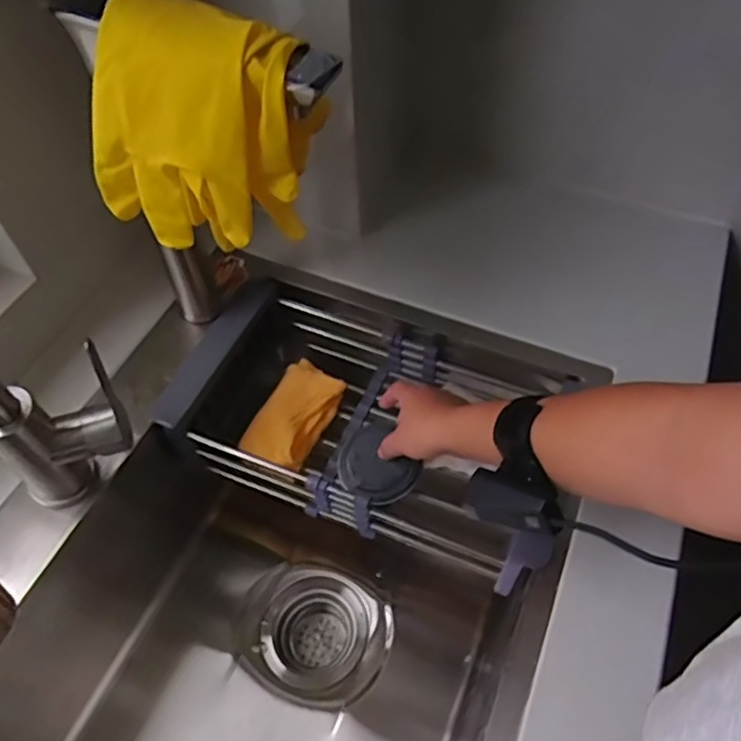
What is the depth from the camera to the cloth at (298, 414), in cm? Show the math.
Opposite edges: (323, 371), (264, 461)
Actual span across the view: about 11.0 cm
Span in pixels = sqrt((323 - 264)^2 + (461 - 371)^2) = 108 px
Focal length: about 630 px
Depth = focal length * actual span / span in pixels = 630 * 11.0 / 108 = 64.2 cm
